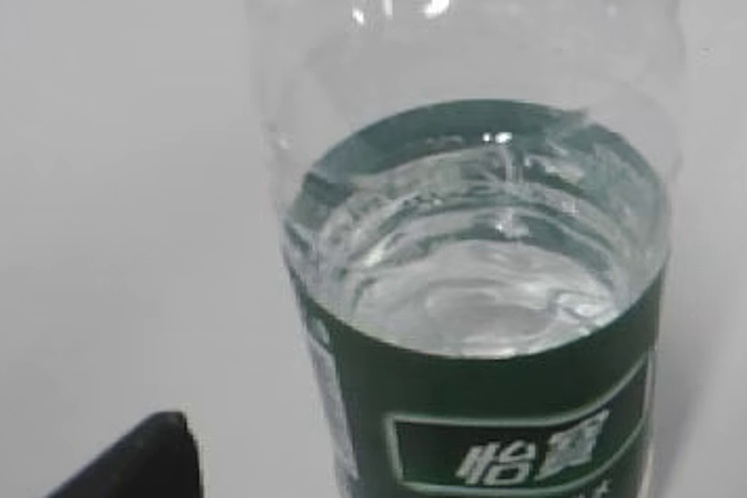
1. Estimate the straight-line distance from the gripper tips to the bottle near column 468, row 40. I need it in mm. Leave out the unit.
267
